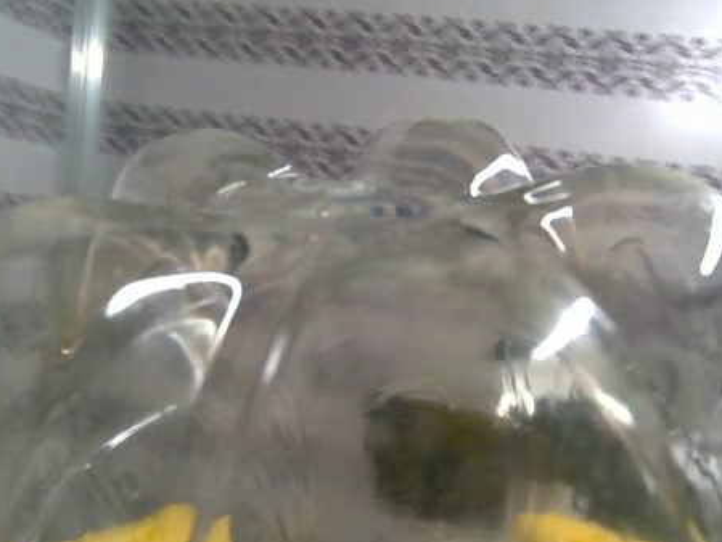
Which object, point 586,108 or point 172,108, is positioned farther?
point 172,108

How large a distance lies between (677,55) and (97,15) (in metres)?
0.707

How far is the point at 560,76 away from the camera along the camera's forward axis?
730 mm

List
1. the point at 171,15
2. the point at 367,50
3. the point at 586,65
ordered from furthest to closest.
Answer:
the point at 171,15 → the point at 367,50 → the point at 586,65

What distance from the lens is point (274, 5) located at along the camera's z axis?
0.796 meters

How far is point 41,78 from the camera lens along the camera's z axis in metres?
0.795

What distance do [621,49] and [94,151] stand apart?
66.9 cm

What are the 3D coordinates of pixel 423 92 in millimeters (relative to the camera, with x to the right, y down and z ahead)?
(74, -210, 762)

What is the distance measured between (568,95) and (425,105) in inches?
6.39

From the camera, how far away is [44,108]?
2.647 feet

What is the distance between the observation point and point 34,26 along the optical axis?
77.3 cm

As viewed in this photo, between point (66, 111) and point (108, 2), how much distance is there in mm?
152

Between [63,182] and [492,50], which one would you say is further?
[63,182]

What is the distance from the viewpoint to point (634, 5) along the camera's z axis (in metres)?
0.711

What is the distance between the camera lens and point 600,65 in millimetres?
720

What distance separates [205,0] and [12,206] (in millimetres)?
350

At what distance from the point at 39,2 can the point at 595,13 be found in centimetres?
65.2

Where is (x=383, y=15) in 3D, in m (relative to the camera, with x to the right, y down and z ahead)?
(0.027, -0.302, 0.768)

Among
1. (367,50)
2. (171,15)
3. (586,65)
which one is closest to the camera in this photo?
(586,65)

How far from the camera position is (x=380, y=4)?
0.768 m

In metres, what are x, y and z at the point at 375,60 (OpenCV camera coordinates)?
(0.017, -0.250, 0.773)

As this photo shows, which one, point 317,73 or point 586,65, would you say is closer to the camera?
point 586,65

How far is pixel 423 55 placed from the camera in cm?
76.0
